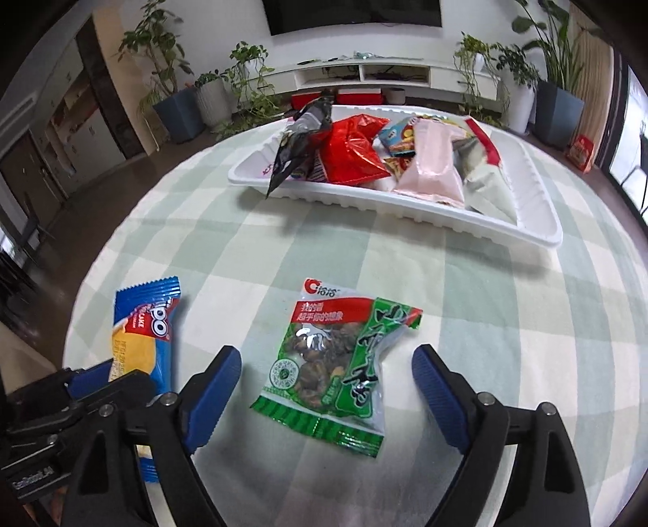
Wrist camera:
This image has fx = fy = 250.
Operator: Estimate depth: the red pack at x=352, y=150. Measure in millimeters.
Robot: 166 millimeters
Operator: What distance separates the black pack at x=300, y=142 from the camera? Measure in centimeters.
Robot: 14.9 centimeters
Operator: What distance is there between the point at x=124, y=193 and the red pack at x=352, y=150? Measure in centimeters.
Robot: 235.3 centimeters
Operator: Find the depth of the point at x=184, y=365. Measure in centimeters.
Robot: 13.3 centimeters
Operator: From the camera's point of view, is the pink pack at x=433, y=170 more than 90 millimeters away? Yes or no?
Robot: yes
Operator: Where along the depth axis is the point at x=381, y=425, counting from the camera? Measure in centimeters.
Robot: 10.2 centimeters
